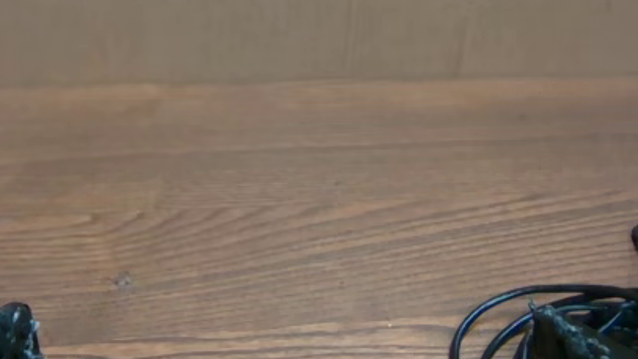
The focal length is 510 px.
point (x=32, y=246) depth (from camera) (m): 0.349
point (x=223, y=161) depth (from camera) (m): 0.455
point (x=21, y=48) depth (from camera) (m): 0.556
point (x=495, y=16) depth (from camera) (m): 0.629
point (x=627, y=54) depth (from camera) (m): 0.688
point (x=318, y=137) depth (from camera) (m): 0.500
